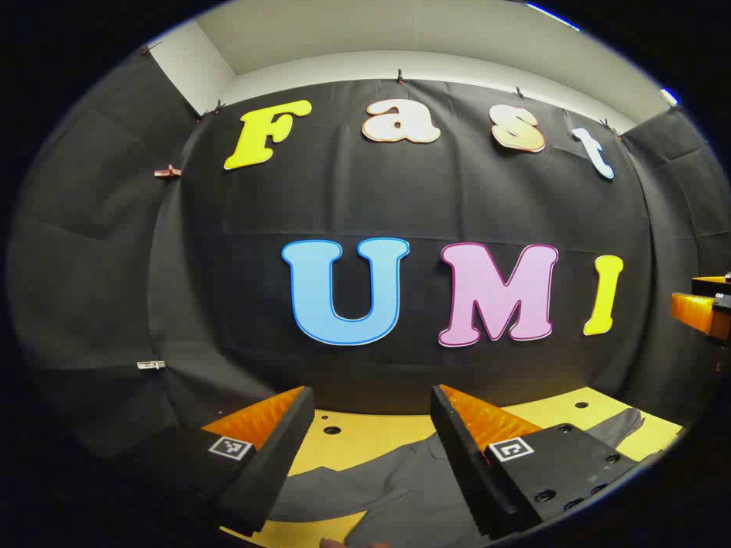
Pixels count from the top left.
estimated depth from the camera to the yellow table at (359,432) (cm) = 60.2
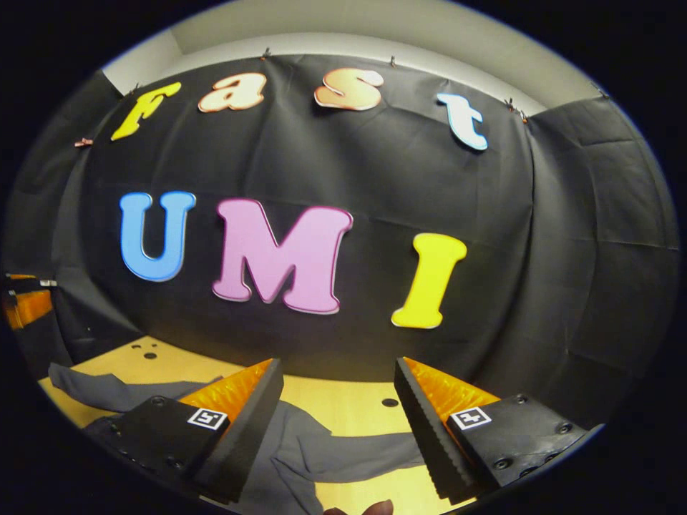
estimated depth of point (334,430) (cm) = 40.8
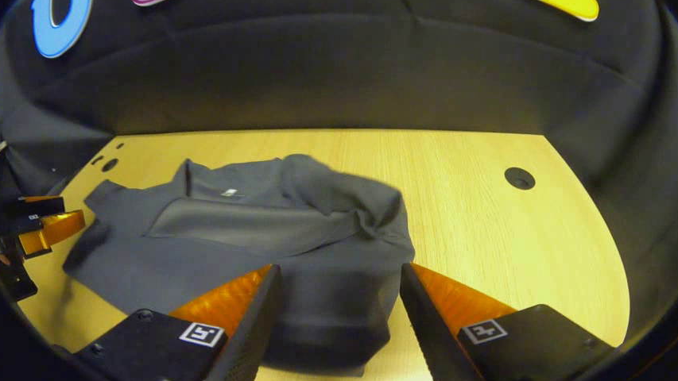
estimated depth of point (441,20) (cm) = 22.1
